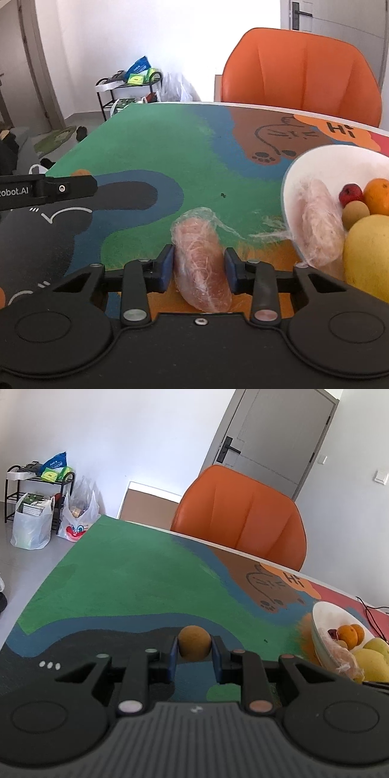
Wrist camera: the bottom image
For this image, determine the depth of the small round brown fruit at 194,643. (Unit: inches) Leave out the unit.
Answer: 5.1
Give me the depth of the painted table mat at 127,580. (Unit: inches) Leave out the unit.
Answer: 10.3
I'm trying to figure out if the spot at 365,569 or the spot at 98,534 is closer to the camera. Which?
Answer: spot at 98,534
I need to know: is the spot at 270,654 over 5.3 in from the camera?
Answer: yes
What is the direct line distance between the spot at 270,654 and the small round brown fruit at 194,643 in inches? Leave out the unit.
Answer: 6.0
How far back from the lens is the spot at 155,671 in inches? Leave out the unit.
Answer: 3.6
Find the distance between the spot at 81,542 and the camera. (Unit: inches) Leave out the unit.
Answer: 11.5
